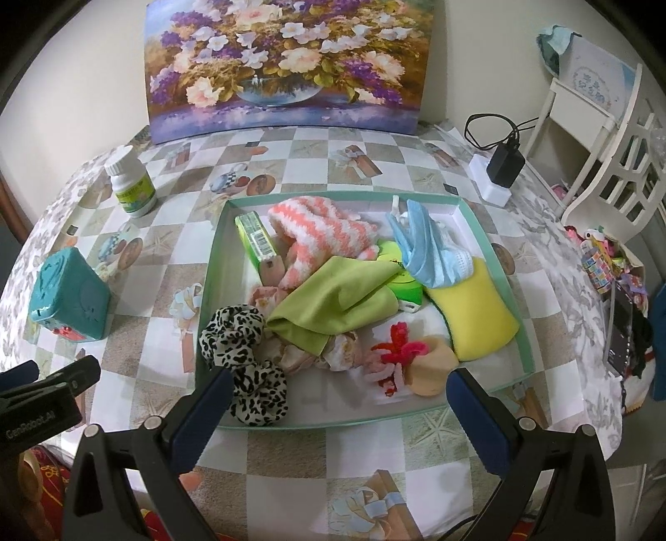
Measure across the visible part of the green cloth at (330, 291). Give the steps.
True span ≈ 5.6 cm
Endpoints: (318, 269), (352, 330)
Span in pixels = √((352 − 318)² + (330 − 269)²) = 70 px
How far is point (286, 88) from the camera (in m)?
0.364
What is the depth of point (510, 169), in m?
0.297
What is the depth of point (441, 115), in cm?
46.9
